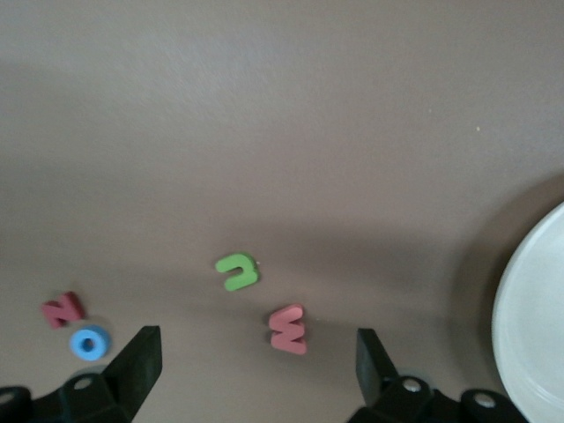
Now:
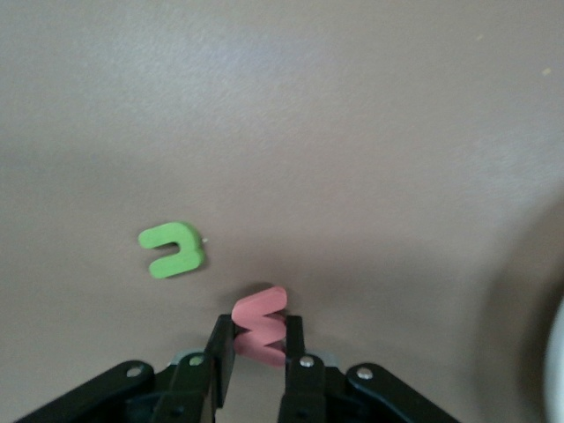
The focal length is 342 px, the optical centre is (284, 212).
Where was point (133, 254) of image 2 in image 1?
[212, 276]
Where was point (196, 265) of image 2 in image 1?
[255, 280]
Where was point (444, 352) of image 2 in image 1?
[428, 319]
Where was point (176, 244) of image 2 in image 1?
[240, 268]
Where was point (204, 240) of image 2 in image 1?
[258, 262]
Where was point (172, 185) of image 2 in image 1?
[232, 229]
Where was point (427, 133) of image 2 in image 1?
[400, 175]
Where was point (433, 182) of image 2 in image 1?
[407, 207]
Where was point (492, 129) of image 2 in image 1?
[444, 166]
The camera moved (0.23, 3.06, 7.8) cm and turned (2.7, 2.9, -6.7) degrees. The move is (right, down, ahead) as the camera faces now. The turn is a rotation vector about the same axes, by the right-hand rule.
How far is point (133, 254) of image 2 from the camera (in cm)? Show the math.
Match in image 1: (212, 276)
Lens distortion: small
With the camera's turn undone = (212, 276) rotated by (-2.7, -2.9, 6.7) degrees = (185, 284)
Parallax in x = 185 - 133 = 52 px
Pixels from centre = 185 - 284 = -99 px
Depth = (focal length · move right - pixels from centre · move ahead) / parallax = (342 · 0.23 - (-99) · 7.8) / 52 = (78.66 - (-772.2)) / 52 = 850.86 / 52 = 16.4 cm
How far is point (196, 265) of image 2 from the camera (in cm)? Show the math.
Match in image 1: (255, 280)
Lens distortion: small
With the camera's turn undone = (255, 280) rotated by (-2.7, -2.9, 6.7) degrees = (228, 292)
Parallax in x = 228 - 196 = 32 px
Pixels from centre = 228 - 284 = -56 px
Depth = (focal length · move right - pixels from centre · move ahead) / parallax = (342 · 0.23 - (-56) · 7.8) / 32 = (78.66 - (-436.8)) / 32 = 515.46 / 32 = 16.1 cm
